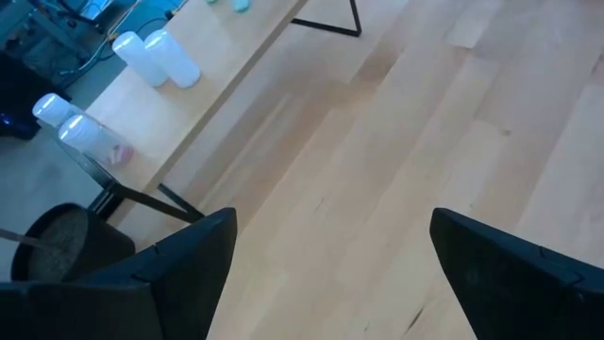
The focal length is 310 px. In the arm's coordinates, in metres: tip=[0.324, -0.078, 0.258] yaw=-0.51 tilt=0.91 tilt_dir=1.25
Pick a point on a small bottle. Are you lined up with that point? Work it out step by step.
Small bottle: pixel (85, 135)
Going straight down, the gripper lands at: (373, 312)
Offset right in the picture ~ -0.259 m
Offset up in the picture ~ 0.151 m
Picture right, in the arm's axes = (cos(yaw), sin(yaw)) = (cos(-0.51), sin(-0.51)) = (0.873, -0.488)
Picture up, in the arm's axes = (-sin(yaw), cos(yaw)) = (0.488, 0.873)
Move = offset right * picture right + offset up * picture up = -0.259 * (0.873, -0.488) + 0.151 * (0.488, 0.873) = (-0.152, 0.258) m
Target = tip + move = (0.324, -0.078) + (-0.152, 0.258) = (0.172, 0.180) m
Length of the move = sqrt((-0.152)**2 + 0.258**2) = 0.299 m
Lined up (within 0.02 m)? 0.299 >= 0.02, so no
